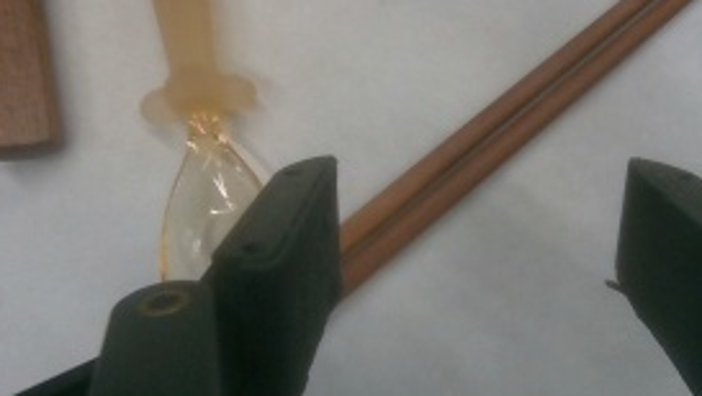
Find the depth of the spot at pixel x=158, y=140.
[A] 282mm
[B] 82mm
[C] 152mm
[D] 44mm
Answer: [C] 152mm
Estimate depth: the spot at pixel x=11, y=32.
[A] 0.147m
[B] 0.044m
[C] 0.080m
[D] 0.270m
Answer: [A] 0.147m
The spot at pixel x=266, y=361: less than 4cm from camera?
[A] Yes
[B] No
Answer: [B] No
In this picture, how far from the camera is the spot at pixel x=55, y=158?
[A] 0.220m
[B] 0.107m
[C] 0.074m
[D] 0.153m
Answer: [D] 0.153m
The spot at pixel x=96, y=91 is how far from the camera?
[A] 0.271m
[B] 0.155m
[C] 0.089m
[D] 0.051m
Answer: [B] 0.155m
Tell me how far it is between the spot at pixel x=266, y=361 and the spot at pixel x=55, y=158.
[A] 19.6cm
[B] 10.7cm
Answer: [B] 10.7cm
